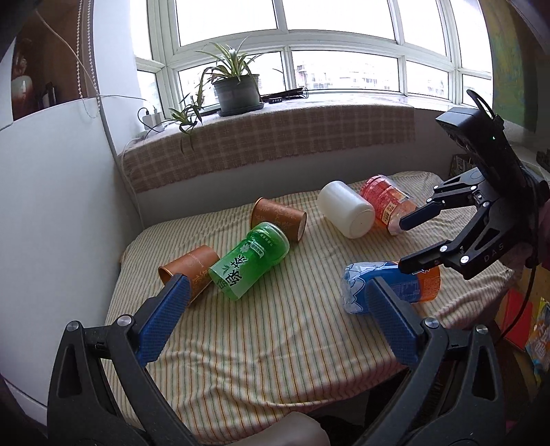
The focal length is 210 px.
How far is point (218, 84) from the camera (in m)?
0.515
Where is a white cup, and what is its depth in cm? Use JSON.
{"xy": [344, 208], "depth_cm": 33.1}
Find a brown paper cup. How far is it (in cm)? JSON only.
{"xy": [193, 265], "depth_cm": 27.7}
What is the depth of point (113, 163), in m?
0.452
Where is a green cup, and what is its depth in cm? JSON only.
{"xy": [264, 246], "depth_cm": 29.2}
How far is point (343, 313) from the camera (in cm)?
24.6
